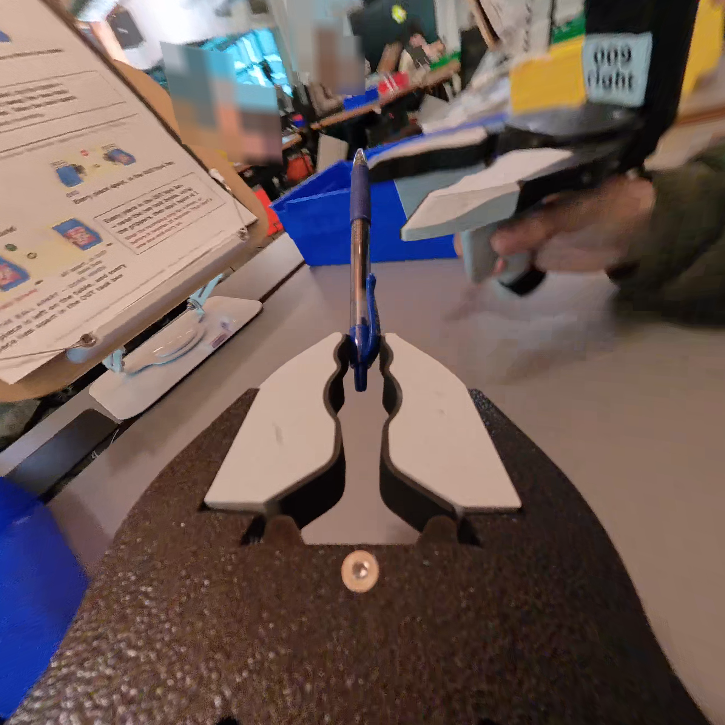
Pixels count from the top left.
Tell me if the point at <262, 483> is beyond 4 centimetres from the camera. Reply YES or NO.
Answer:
YES
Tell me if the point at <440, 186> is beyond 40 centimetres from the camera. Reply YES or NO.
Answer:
NO
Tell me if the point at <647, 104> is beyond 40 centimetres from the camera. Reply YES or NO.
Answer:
NO
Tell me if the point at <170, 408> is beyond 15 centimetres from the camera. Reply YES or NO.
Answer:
YES
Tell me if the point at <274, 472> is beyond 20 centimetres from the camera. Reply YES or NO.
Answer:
NO
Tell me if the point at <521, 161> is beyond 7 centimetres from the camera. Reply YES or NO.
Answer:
YES
